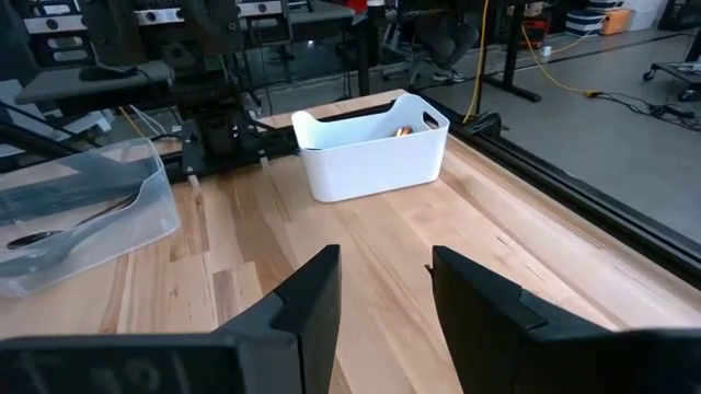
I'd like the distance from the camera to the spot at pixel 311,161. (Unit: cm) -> About 42.9 centimeters from the camera.
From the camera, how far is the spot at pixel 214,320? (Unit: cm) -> 32.6 centimeters, roughly.
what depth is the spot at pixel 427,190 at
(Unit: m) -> The depth is 0.474 meters.
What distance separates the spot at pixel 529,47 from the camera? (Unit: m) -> Around 3.626 meters.
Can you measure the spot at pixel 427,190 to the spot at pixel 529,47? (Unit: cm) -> It's about 388.0 centimeters.
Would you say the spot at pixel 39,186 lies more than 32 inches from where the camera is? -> no
